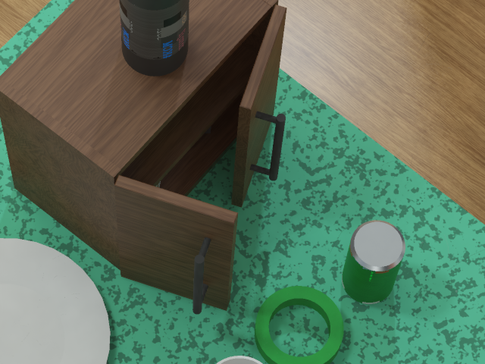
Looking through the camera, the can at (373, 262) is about 2.04 m away.
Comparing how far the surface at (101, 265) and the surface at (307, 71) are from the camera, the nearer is the surface at (101, 265).
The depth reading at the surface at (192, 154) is 2.21 m.
